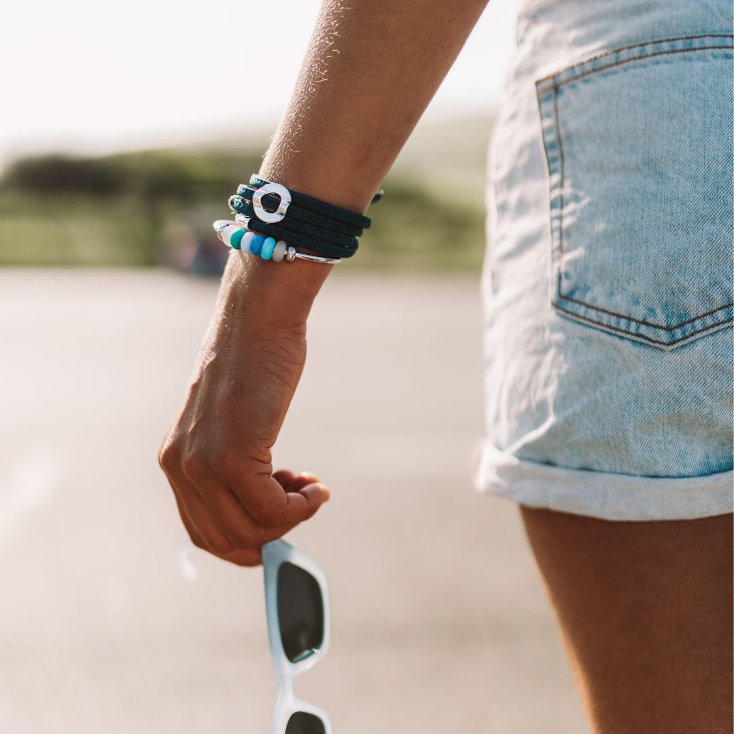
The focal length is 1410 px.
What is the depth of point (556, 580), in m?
0.766
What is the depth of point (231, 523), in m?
0.740
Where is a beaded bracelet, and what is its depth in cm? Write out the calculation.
Position in the image: (294, 228)
Edges: (215, 221), (360, 233)
Size in the image = sqrt((360 - 215)**2 + (233 - 221)**2) = 145 px
Physical size ~ 7.5 cm
Depth = focal length * physical size / size in the image = 1410 * 7.5 / 145 = 72.9 cm
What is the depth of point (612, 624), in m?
0.741
